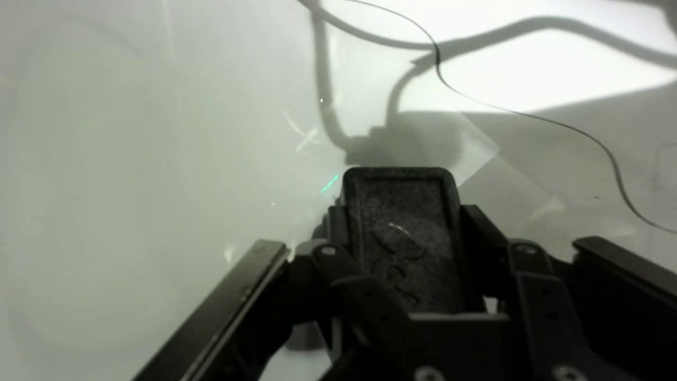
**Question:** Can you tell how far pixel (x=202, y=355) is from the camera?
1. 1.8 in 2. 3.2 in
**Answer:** 2.

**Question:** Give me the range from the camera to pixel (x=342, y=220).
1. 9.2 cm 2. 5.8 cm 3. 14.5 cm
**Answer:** 3.

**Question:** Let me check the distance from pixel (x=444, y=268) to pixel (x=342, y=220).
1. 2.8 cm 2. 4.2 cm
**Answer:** 2.

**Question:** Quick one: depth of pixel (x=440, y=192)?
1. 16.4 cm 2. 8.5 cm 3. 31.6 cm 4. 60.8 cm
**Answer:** 1.

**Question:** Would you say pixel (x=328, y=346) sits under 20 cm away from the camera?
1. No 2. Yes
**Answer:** 2.

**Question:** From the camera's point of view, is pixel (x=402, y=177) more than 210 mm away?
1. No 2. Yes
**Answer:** 1.

